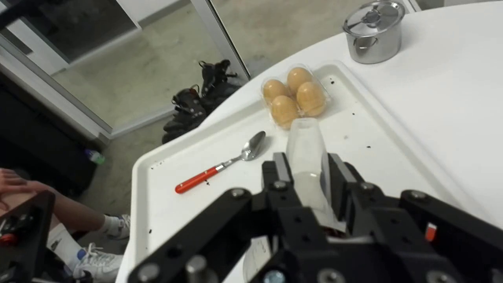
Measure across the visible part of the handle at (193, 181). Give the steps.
Actual span: about 8.3 cm
Endpoints: (175, 191), (217, 170)
Span in the image = sqrt((217 - 175)^2 + (191 - 170)^2) = 47 px
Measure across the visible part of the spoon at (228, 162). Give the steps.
Actual span: about 16.9 cm
Endpoints: (184, 192), (263, 140)
Span in the image = sqrt((263 - 184)^2 + (192 - 140)^2) = 95 px
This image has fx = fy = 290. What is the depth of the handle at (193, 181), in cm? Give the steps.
Distance = focal length * actual span / span in the image = 290 * 8.3 / 47 = 51.2 cm
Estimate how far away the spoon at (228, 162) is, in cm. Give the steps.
Distance = focal length * actual span / span in the image = 290 * 16.9 / 95 = 51.6 cm
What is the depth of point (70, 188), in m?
2.105
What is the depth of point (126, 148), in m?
2.301
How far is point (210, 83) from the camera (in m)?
1.662
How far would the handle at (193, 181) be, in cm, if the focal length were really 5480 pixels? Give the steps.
Distance = focal length * actual span / span in the image = 5480 * 8.3 / 47 = 967.7 cm
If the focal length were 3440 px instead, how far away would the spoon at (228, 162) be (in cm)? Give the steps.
Distance = focal length * actual span / span in the image = 3440 * 16.9 / 95 = 612.0 cm
